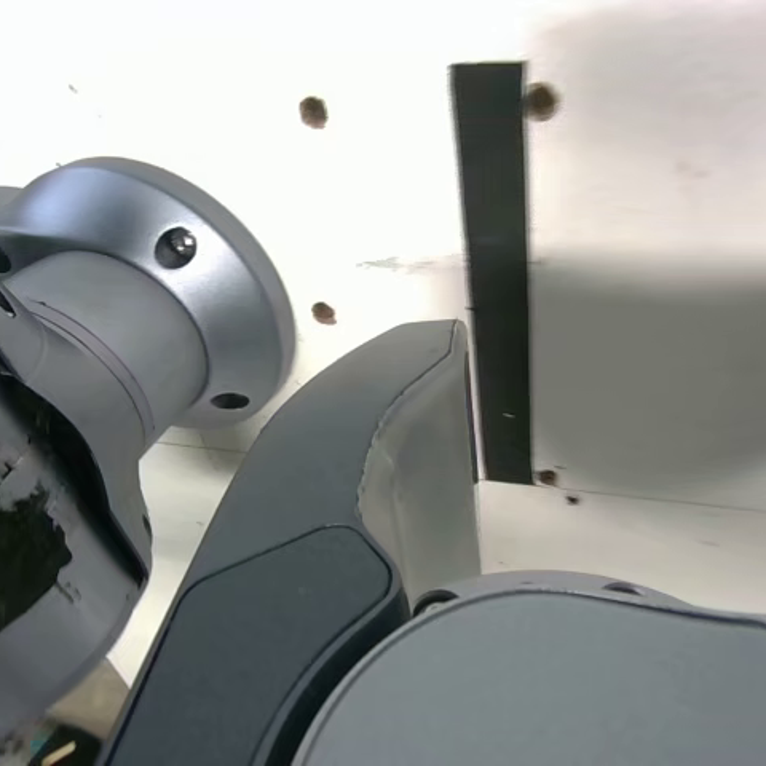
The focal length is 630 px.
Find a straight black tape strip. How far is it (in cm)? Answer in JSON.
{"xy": [493, 256], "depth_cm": 19.0}
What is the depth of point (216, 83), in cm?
17.7
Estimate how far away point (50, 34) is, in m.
0.18
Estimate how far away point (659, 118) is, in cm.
15.7
